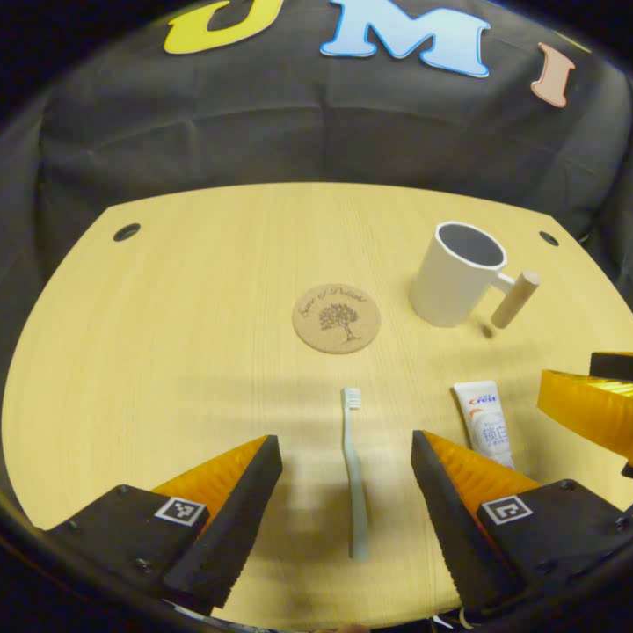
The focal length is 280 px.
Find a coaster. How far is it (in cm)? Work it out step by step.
Location: (333, 310)
Edges: (292, 318), (379, 318)
Span in pixels = 379 - 292 = 87 px
Physical span ≈ 9.4 cm
Depth = focal length · physical span / span in pixels = 280 · 9.4 / 87 = 30.3 cm
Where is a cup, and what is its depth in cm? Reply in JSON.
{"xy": [447, 293], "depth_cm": 26.7}
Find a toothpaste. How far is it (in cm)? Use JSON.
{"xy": [477, 394], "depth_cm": 23.8}
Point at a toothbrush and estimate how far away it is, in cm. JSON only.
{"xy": [352, 398], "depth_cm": 24.1}
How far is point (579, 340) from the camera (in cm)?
31.6
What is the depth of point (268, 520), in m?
0.162
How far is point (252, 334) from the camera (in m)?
0.277
